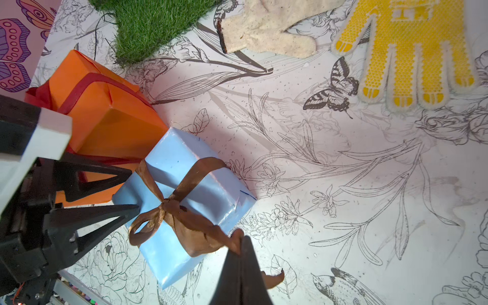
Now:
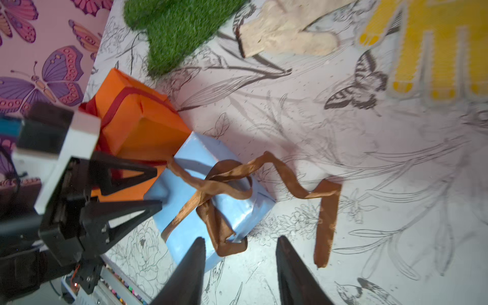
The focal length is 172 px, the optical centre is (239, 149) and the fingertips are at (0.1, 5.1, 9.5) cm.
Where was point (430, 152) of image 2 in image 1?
[392, 152]
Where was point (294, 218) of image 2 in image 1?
[274, 215]
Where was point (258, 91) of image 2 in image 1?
[240, 88]
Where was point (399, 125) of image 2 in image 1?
[367, 127]
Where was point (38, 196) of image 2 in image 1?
out of view
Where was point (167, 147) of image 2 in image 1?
[141, 143]
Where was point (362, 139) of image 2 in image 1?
[336, 139]
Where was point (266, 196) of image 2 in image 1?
[247, 194]
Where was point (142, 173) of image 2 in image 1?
[115, 176]
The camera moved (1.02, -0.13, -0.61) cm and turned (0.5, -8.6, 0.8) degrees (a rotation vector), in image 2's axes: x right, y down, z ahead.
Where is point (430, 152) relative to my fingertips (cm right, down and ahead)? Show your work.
Same point in image 1: (392, 152)
Lens distortion: small
With the camera's turn undone = (392, 152) rotated by (-0.5, 8.6, -0.8) degrees = (446, 151)
Shift in x = 446 - 430 = 16 px
Pixels from centre = 446 - 239 = 207 px
Depth = (focal length × move right - pixels from centre × move ahead) / shift = (172 × 1.02 - 207 × (-0.61)) / 16 = (175.44 - (-126.27)) / 16 = 301.71 / 16 = 18.9 cm
Right of the camera = (x - centre x) × depth / focal length = (430 - 239) × 18.9 / 172 = 21.0 cm
Down from the camera = (y - centre y) × depth / focal length = (152 - 149) × 18.9 / 172 = 0.3 cm
From the fingertips = (right, down, depth) - fingertips = (21.0, 0.3, 18.9) - (0.1, 5.1, 9.5) = (20.9, -4.8, 9.4) cm
Is that point where the fingertips would close? no
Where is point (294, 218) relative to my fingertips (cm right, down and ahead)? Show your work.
Same point in image 1: (274, 215)
Lens distortion: small
With the camera's turn undone = (274, 215) rotated by (-0.5, 8.6, -0.8) degrees = (303, 219)
Shift in x = 303 - 294 = 9 px, too small to triangulate
Depth ≈ 24.2 cm
Right of the camera ≈ 7.8 cm
Down from the camera ≈ 9.1 cm
From the fingertips = (right, down, depth) - fingertips = (7.8, 9.1, 24.2) - (0.1, 5.1, 9.5) = (7.7, 4.0, 14.7) cm
Is that point where the fingertips would close? no
